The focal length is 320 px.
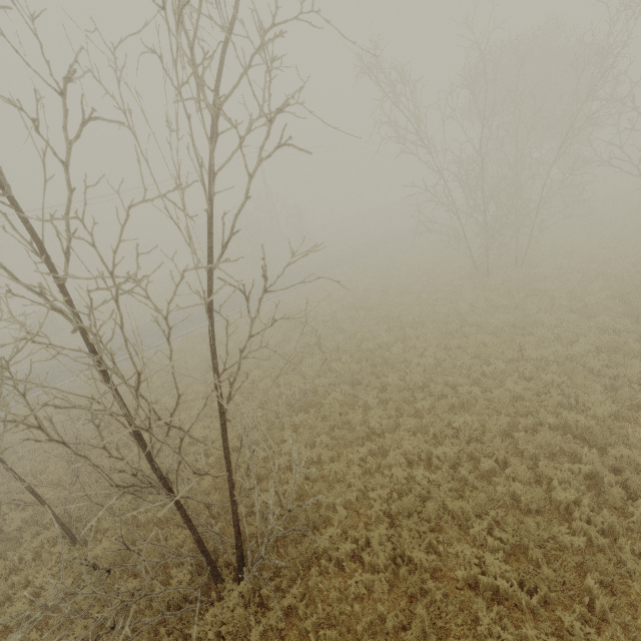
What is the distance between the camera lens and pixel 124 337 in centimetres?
425

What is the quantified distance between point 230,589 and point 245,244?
3223 centimetres

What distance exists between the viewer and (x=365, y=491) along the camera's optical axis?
7.93 m

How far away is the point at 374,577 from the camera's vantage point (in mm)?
6148

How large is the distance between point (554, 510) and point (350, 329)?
10.2m

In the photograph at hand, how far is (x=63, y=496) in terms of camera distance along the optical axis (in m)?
9.84

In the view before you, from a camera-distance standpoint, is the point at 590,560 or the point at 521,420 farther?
the point at 521,420

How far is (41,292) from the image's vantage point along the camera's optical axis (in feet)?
14.1

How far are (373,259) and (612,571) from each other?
73.6ft

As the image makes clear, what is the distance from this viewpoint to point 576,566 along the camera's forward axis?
18.8ft

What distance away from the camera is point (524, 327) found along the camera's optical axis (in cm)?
1290

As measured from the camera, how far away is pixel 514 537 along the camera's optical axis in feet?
19.9

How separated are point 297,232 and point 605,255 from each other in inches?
1286

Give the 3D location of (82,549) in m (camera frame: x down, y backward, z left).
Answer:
(6.02, -8.44, 6.26)

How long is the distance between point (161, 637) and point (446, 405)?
8.51m

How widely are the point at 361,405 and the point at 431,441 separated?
2.75 meters

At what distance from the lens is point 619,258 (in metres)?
16.2

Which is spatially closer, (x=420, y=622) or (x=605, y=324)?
(x=420, y=622)

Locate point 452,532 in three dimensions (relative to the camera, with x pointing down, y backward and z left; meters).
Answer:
(4.30, -6.51, -2.68)

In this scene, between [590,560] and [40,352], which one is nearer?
[590,560]

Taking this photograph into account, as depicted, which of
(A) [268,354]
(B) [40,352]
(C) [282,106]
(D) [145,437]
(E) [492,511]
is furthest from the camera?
(B) [40,352]

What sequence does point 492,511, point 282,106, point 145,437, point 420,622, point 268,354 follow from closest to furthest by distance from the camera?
point 282,106 → point 420,622 → point 492,511 → point 145,437 → point 268,354
